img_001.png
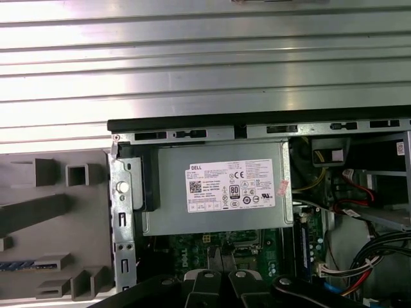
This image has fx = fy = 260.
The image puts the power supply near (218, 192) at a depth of 22.4 cm.
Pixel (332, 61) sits 39.3 cm from the camera.
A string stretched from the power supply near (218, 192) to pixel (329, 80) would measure 28.9 cm.
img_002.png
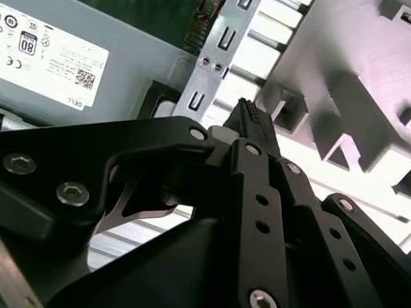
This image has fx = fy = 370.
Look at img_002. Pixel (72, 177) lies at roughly 8.3 cm from the camera.
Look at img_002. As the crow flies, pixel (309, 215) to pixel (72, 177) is 6.2 cm.
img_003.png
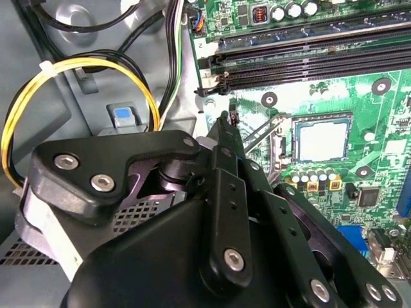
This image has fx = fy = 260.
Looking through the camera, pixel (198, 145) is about 12.1 cm away.
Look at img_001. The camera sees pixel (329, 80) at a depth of 39.2 cm.
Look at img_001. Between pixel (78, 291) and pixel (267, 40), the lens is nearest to pixel (78, 291).
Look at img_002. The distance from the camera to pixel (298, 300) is 8.0 cm.
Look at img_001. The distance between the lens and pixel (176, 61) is 38.9 cm.
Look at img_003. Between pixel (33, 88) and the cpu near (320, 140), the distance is 18.7 cm.
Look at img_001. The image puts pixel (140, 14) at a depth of 38.9 cm.
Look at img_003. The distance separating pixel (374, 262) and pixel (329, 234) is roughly 18.8 cm.
